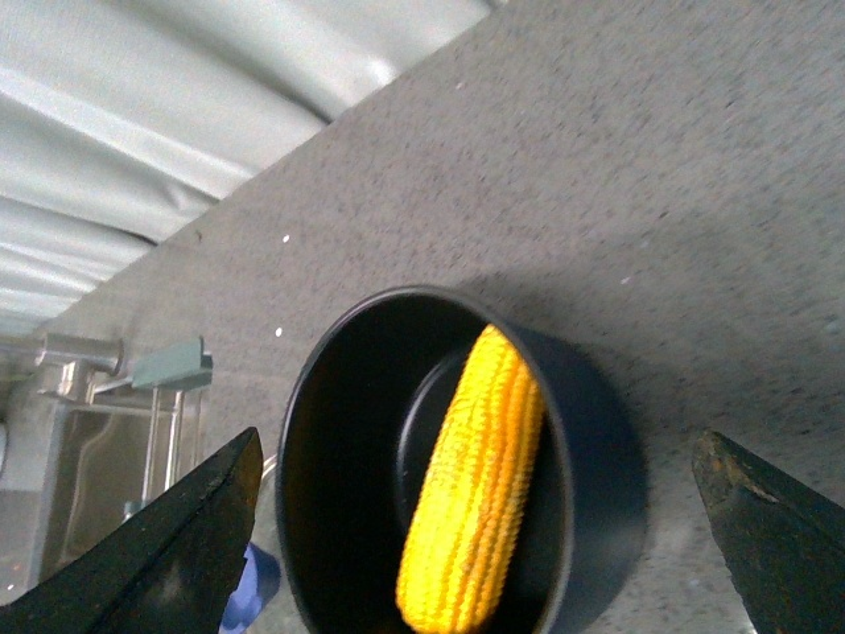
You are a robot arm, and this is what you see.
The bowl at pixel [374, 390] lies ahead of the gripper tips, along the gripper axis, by 6.8 inches.
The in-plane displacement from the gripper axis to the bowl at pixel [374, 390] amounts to 1.5 inches left and 4.7 inches down.
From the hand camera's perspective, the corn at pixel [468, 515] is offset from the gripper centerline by 4.8 inches down.
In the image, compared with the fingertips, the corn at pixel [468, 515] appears lower.
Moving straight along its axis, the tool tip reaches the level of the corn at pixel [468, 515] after 3.3 inches.
